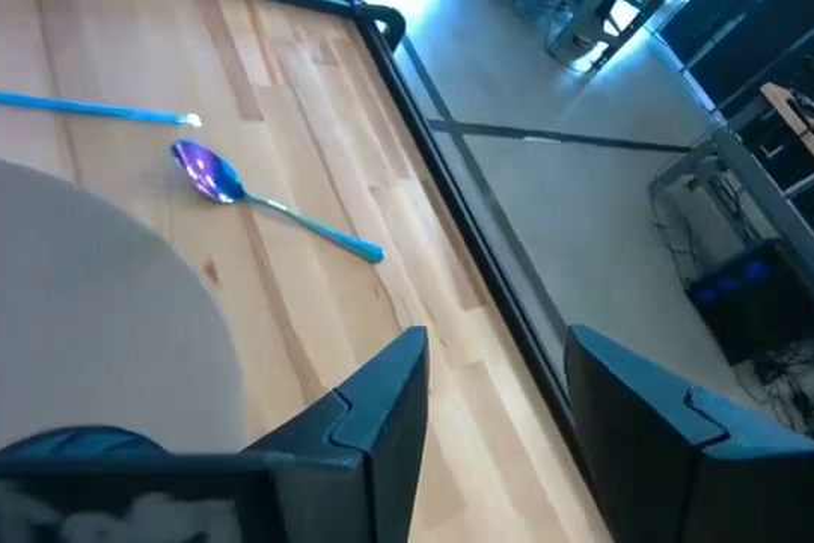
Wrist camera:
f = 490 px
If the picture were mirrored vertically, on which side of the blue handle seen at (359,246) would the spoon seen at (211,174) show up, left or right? Left
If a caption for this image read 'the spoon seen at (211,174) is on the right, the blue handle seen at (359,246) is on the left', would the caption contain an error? Yes
